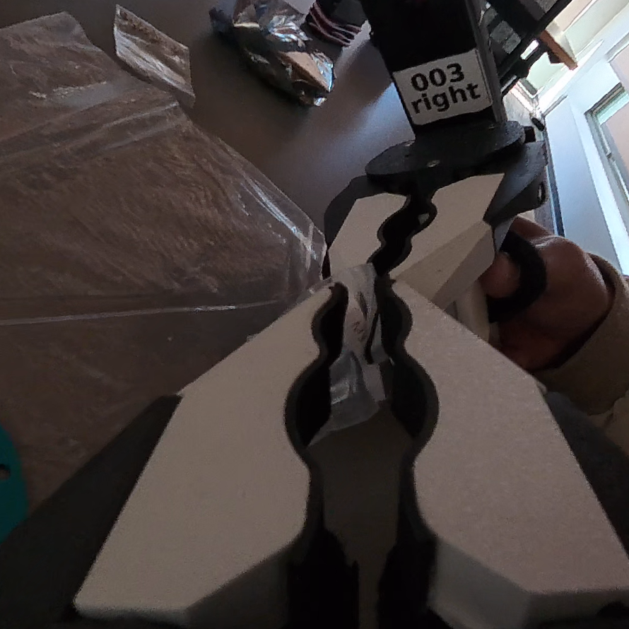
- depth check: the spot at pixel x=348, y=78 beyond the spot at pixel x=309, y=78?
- yes
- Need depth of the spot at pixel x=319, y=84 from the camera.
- about 37.4 cm
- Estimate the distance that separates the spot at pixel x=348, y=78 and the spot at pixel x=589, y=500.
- about 45.6 cm
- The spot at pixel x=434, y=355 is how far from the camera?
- about 10.3 cm
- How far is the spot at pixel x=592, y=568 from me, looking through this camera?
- about 6.4 cm
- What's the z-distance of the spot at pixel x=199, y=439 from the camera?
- about 8.7 cm
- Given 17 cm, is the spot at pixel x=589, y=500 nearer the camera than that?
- yes
